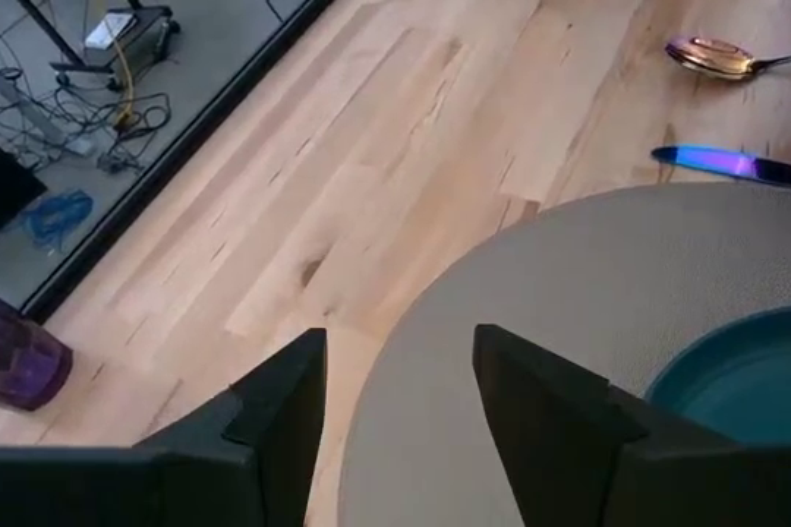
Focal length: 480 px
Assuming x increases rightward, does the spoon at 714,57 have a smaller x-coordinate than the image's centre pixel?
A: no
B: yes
A

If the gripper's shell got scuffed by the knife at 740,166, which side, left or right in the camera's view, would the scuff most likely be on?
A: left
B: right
B

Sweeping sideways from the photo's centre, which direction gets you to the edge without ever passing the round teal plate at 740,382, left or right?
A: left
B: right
A

